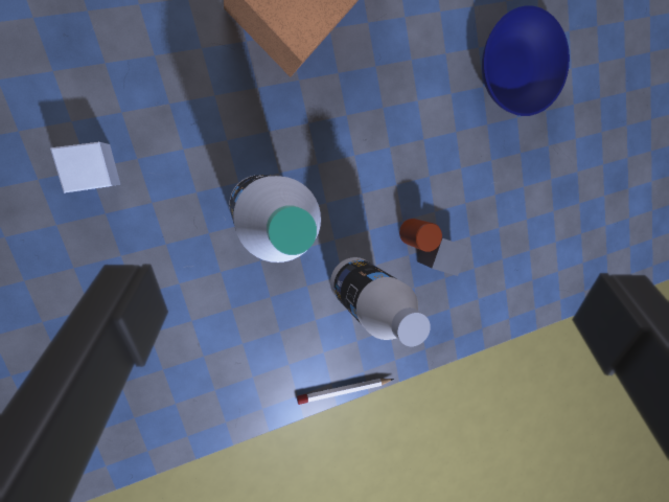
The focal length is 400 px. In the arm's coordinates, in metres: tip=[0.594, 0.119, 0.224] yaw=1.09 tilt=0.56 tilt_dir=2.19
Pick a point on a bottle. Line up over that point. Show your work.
Bottle: at (282, 224)
Where the gripper would land: (279, 219)
Error right in the image ~ 0.002 m
Error up in the image ~ -0.004 m
Image right, in the arm's axes = (cos(yaw), sin(yaw)) = (cos(1.09), sin(1.09)) = (0.462, 0.887)
Image up, in the arm's axes = (-sin(yaw), cos(yaw)) = (-0.887, 0.462)
Move = error right * image right + error up * image up = 0.002 * (0.462, 0.887) + (-0.004) * (-0.887, 0.462) = (0.004, 0.000) m
Goal = tip + move = (0.594, 0.119) + (0.004, 0.000) = (0.598, 0.119) m
Distance to move = sqrt(0.004**2 + 0.000**2) = 0.004 m
Lined up before the move (within 0.02 m)? 0.004 < 0.02, so yes
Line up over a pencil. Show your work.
Pencil: at (341, 390)
Where the gripper would land: (279, 219)
Error right in the image ~ 0.103 m
Error up in the image ~ -0.237 m
Image right, in the arm's axes = (cos(yaw), sin(yaw)) = (cos(1.09), sin(1.09)) = (0.462, 0.887)
Image up, in the arm's axes = (-sin(yaw), cos(yaw)) = (-0.887, 0.462)
Move = error right * image right + error up * image up = 0.103 * (0.462, 0.887) + (-0.237) * (-0.887, 0.462) = (0.258, -0.018) m
Goal = tip + move = (0.594, 0.119) + (0.258, -0.018) = (0.852, 0.101) m
Distance to move = sqrt(0.258**2 + (-0.018)**2) = 0.259 m
Lined up before the move (within 0.02 m)? 0.259 >= 0.02, so no
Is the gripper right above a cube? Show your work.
Cube: at (85, 166)
Where the gripper would land: (279, 219)
Error right in the image ~ -0.146 m
Error up in the image ~ 0.030 m
Image right, in the arm's axes = (cos(yaw), sin(yaw)) = (cos(1.09), sin(1.09)) = (0.462, 0.887)
Image up, in the arm's axes = (-sin(yaw), cos(yaw)) = (-0.887, 0.462)
Move = error right * image right + error up * image up = -0.146 * (0.462, 0.887) + 0.030 * (-0.887, 0.462) = (-0.094, -0.116) m
Goal = tip + move = (0.594, 0.119) + (-0.094, -0.116) = (0.500, 0.003) m
Distance to move = sqrt((-0.094)**2 + (-0.116)**2) = 0.149 m
Lined up (within 0.02 m)? 0.149 >= 0.02, so no
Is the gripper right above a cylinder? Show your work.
Cylinder: at (420, 234)
Where the gripper would land: (279, 219)
Error right in the image ~ 0.181 m
Error up in the image ~ -0.038 m
Image right, in the arm's axes = (cos(yaw), sin(yaw)) = (cos(1.09), sin(1.09)) = (0.462, 0.887)
Image up, in the arm's axes = (-sin(yaw), cos(yaw)) = (-0.887, 0.462)
Move = error right * image right + error up * image up = 0.181 * (0.462, 0.887) + (-0.038) * (-0.887, 0.462) = (0.117, 0.143) m
Goal = tip + move = (0.594, 0.119) + (0.117, 0.143) = (0.711, 0.262) m
Distance to move = sqrt(0.117**2 + 0.143**2) = 0.185 m
Lined up (within 0.02 m)? 0.185 >= 0.02, so no
